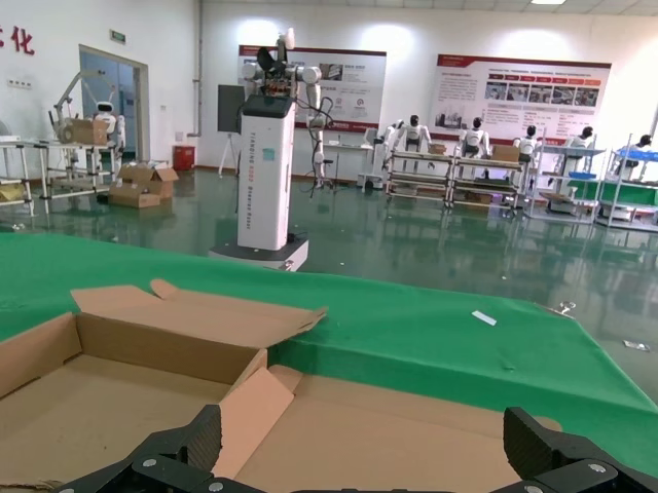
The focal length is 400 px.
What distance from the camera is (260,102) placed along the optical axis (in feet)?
8.185

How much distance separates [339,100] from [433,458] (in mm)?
6559

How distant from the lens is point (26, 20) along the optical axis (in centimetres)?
443.4

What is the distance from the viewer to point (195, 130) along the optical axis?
7.022 metres

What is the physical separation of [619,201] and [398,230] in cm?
310.7

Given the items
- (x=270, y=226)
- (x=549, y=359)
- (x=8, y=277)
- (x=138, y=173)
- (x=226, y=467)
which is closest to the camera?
(x=226, y=467)

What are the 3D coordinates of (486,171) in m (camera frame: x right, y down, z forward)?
(2.301, -1.155, 5.940)

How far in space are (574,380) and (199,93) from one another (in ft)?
24.232

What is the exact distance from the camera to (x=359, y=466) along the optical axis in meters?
0.345

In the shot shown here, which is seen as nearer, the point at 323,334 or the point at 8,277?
the point at 323,334

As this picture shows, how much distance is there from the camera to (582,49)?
577.0cm

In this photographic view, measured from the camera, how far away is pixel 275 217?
260.8cm

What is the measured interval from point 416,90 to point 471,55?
0.924 m

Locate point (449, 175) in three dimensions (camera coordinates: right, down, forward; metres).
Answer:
(1.737, -1.084, 5.899)

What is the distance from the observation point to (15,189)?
157.23 inches

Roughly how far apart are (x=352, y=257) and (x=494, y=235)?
2.040 meters

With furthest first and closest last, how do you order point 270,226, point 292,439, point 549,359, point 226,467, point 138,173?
point 138,173
point 270,226
point 549,359
point 292,439
point 226,467

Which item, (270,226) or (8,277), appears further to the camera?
(270,226)

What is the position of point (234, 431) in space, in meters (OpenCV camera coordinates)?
(-0.079, 0.150, 0.328)

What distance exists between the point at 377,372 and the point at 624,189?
6.042 metres

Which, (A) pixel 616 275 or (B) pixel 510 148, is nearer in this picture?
(A) pixel 616 275

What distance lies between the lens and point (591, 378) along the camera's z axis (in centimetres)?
51.2

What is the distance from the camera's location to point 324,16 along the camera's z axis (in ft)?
20.310
